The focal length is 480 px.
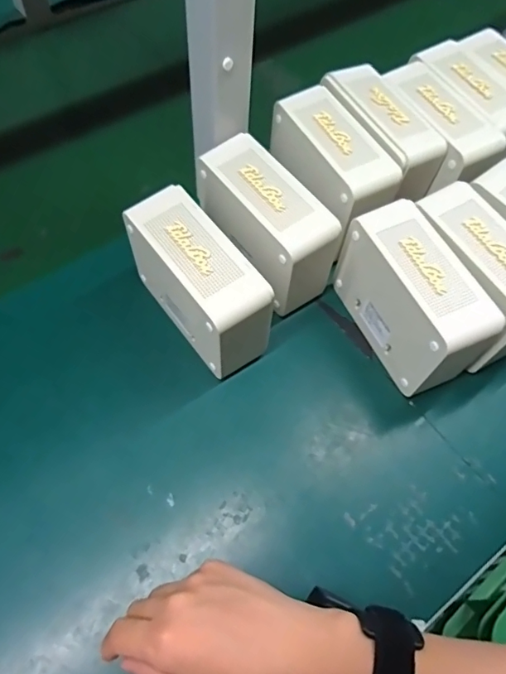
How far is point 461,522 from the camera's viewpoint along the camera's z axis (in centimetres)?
39.0

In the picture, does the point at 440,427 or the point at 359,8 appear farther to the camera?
the point at 359,8

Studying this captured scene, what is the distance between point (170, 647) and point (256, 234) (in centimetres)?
30.7

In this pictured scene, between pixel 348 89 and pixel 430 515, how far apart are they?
1.308 feet

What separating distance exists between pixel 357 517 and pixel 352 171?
292mm

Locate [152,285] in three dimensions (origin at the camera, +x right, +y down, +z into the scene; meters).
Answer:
(-0.093, -0.048, 0.449)

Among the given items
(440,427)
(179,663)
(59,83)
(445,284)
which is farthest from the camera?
(59,83)

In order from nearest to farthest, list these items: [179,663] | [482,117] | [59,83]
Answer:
[179,663] < [482,117] < [59,83]

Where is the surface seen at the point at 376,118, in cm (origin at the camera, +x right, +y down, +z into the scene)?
(11.5, -20.3, 46.1)

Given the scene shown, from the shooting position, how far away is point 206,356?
16.79 inches

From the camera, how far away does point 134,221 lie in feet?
1.282

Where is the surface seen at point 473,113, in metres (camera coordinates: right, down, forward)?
(0.209, -0.212, 0.473)

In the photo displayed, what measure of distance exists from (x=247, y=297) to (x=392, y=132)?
0.225 metres

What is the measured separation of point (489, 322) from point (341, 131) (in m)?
0.216

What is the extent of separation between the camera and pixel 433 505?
39.7 centimetres

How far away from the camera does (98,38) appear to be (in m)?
0.708

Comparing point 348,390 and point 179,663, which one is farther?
point 348,390

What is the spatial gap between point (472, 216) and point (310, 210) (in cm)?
13.4

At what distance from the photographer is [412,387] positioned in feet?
1.384

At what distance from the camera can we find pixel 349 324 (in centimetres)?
47.7

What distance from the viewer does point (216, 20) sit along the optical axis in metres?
0.356

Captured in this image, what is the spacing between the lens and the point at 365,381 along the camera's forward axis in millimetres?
447

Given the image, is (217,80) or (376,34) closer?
(217,80)
